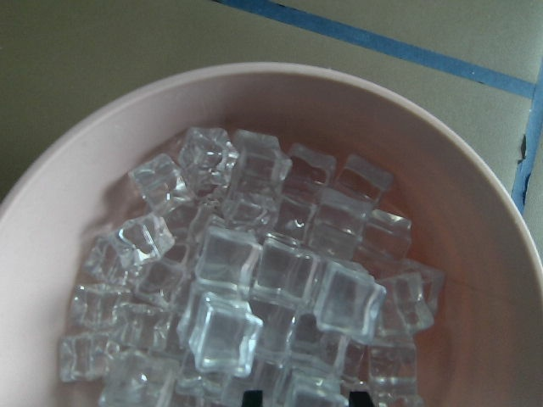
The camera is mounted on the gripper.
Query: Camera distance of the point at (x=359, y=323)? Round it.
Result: 16 cm.
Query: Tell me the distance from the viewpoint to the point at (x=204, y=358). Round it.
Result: 14 cm.
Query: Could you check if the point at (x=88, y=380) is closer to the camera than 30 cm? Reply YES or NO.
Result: YES.
